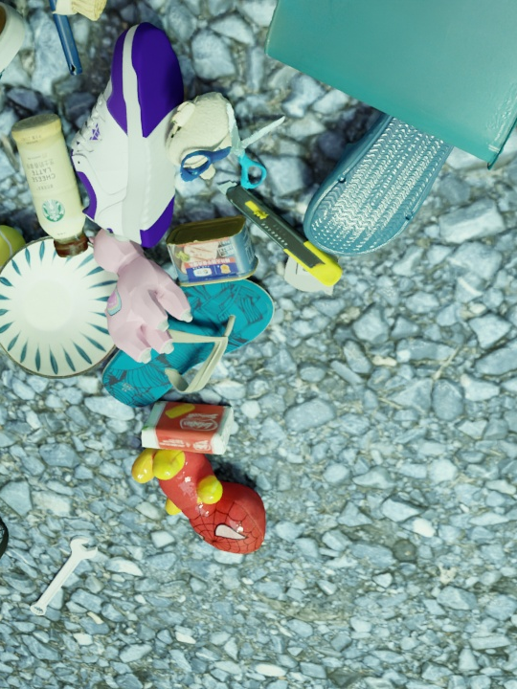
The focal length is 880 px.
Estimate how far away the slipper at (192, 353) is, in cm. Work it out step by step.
Opposite edges: (104, 387), (262, 287)
Actual span across the line of sight ≈ 24.1 cm
Apparent span = √((262 − 104)² + (387 − 287)²) = 187 px
Distance from the camera = focal length × actual span ÷ apparent span = 880 × 24.1 ÷ 187 = 113.4 cm
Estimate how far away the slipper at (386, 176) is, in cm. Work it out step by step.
Opposite edges: (420, 130), (327, 252)
Actual span across the line of sight ≈ 15.9 cm
Apparent span = √((420 − 327)² + (252 − 130)²) = 153 px
Distance from the camera = focal length × actual span ÷ apparent span = 880 × 15.9 ÷ 153 = 91.5 cm
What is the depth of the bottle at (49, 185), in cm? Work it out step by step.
Opposite edges: (32, 116), (74, 255)
Actual span across the line of sight ≈ 16.8 cm
Apparent span = √((74 − 32)² + (255 − 116)²) = 145 px
Distance from the camera = focal length × actual span ÷ apparent span = 880 × 16.8 ÷ 145 = 102.0 cm
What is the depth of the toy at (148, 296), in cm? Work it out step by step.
Opposite edges: (123, 239), (147, 362)
Actual span across the line of sight ≈ 15.1 cm
Apparent span = √((147 − 123)² + (362 − 239)²) = 125 px
Distance from the camera = focal length × actual span ÷ apparent span = 880 × 15.1 ÷ 125 = 106.3 cm
